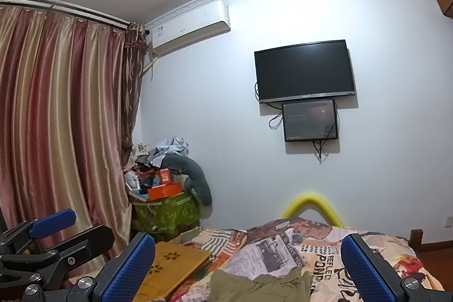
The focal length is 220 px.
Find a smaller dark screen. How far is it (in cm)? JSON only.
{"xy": [309, 121], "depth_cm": 151.2}
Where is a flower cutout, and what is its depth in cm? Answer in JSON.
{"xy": [171, 256], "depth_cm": 95.6}
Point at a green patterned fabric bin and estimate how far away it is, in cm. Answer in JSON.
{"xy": [167, 215], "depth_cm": 160.6}
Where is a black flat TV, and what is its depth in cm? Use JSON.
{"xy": [304, 71], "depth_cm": 145.4}
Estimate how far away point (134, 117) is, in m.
2.047
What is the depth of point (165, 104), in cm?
202.6
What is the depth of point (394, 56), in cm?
124.4
